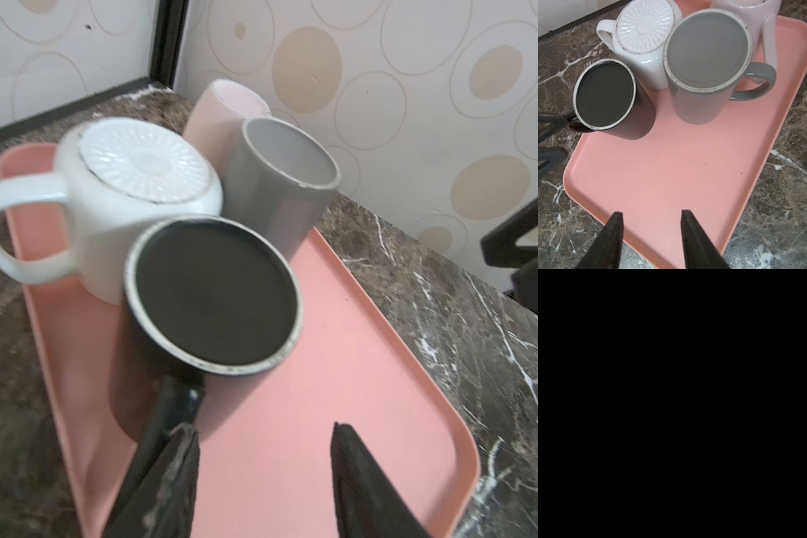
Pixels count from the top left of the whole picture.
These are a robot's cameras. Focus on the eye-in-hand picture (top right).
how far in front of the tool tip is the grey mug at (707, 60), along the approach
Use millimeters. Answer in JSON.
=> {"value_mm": 80}
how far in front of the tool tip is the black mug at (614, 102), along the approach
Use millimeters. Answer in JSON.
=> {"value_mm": 101}
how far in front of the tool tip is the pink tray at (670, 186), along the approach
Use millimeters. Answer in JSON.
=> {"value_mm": 111}
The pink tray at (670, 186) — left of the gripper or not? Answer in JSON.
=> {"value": false}
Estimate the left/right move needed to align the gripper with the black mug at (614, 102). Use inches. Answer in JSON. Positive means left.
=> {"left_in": 1.5}
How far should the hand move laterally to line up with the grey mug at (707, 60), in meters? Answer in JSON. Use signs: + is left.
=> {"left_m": -0.050}
